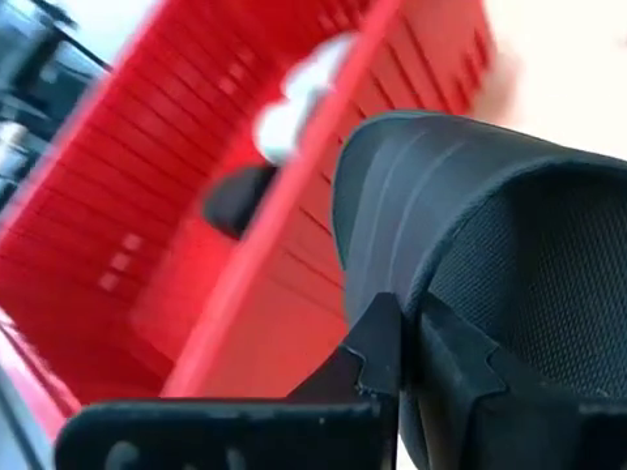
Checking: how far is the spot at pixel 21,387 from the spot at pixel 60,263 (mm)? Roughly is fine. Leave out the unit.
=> 284
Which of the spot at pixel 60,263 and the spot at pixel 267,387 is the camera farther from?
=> spot at pixel 60,263
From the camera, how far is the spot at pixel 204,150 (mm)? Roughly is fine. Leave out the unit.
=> 705
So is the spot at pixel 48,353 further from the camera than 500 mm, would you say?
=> no
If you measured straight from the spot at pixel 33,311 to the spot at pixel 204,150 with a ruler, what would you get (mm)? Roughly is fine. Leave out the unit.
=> 329
